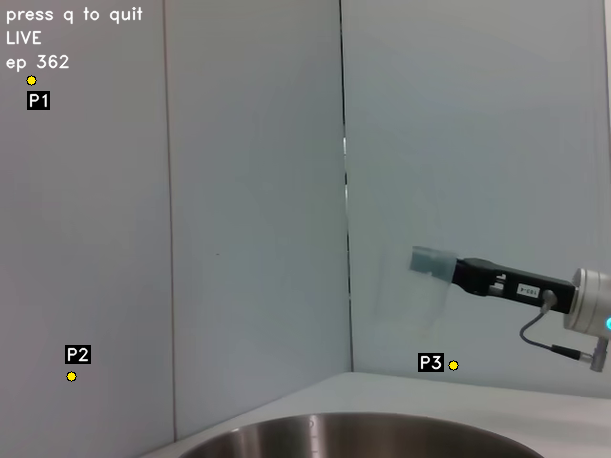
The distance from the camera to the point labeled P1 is 529 millimeters.
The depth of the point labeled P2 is 551 millimeters.
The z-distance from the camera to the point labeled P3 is 891 millimeters.
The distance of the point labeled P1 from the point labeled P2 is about 275 millimeters.
